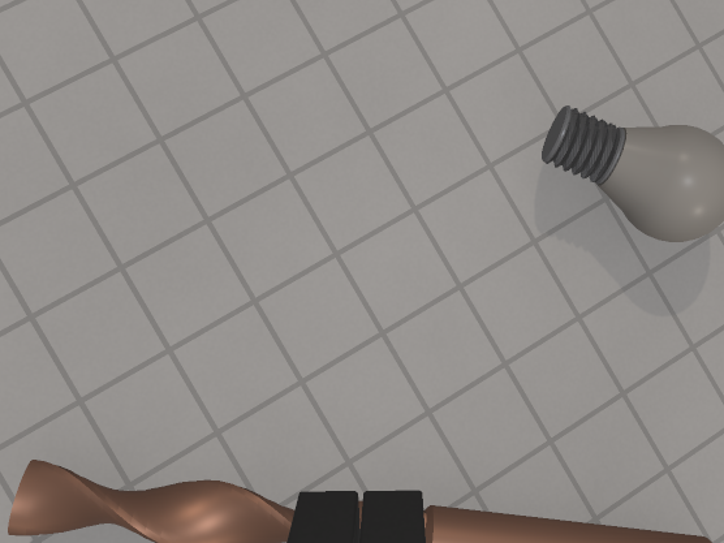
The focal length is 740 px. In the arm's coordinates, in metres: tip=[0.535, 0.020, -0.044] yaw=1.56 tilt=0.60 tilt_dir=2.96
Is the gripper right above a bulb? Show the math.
Bulb: pixel (650, 172)
Where the gripper would land if lowered vertically: (358, 489)
Error right in the picture ≈ 0.051 m
Error up in the picture ≈ 0.059 m
Picture right, in the arm's axes = (cos(yaw), sin(yaw)) = (cos(1.56), sin(1.56)) = (0.011, 1.000)
Picture up, in the arm's axes = (-sin(yaw), cos(yaw)) = (-1.000, 0.011)
Move = error right × picture right + error up × picture up = 0.051 × (0.011, 1.000) + 0.059 × (-1.000, 0.011) = (-0.058, 0.052) m
New position = tip + move = (0.535, 0.020) + (-0.058, 0.052) = (0.477, 0.072) m
Length of the move = √((-0.058)² + 0.052²) = 0.078 m
Lined up (within 0.02 m)? 0.078 ≥ 0.02, so no
